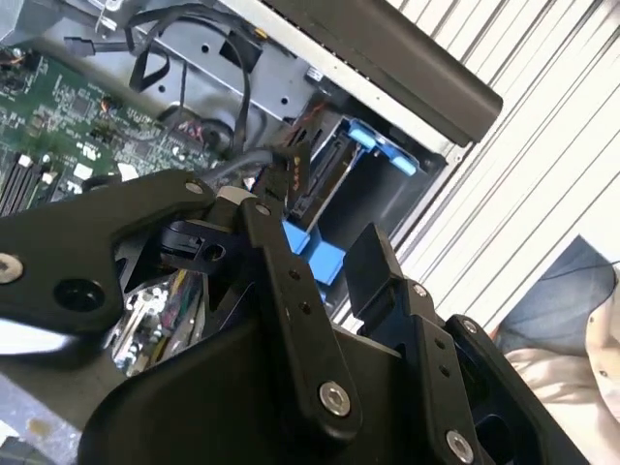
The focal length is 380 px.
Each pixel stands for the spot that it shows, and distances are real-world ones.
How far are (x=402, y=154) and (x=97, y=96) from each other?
0.260 m

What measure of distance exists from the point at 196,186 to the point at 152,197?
1.6 cm

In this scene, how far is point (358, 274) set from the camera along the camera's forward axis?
140 millimetres

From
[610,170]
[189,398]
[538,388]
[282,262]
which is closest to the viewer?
[189,398]

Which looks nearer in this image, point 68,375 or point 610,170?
point 68,375

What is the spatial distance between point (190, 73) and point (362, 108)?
0.183 metres

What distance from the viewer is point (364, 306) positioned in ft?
0.417

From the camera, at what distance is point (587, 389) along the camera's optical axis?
2.110 feet

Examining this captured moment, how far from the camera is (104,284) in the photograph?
6.6 cm

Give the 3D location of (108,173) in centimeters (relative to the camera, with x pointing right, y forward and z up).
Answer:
(-18.1, 34.4, 5.2)

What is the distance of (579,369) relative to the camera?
67.7cm

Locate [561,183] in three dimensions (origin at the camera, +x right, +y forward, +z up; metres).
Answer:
(0.288, 0.433, 0.055)

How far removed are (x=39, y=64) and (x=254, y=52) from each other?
19.0 cm

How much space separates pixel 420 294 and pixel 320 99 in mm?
193

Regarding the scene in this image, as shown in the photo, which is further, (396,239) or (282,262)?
(396,239)

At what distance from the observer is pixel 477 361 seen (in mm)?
104

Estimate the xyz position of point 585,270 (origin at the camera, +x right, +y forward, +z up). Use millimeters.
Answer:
(510, 700, -72)

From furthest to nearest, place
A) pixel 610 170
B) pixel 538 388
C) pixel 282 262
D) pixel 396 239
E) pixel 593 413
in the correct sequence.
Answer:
pixel 538 388 > pixel 593 413 > pixel 610 170 > pixel 396 239 > pixel 282 262

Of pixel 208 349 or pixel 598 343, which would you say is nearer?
pixel 208 349

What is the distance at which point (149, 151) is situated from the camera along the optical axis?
342mm

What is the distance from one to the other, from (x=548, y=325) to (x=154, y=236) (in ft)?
2.779

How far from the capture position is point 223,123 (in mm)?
339

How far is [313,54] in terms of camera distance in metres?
0.193
